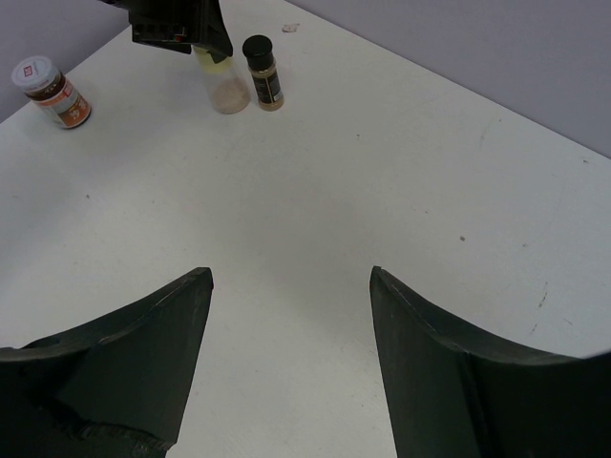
the black-capped jar near (258, 47) left/right of gripper = left
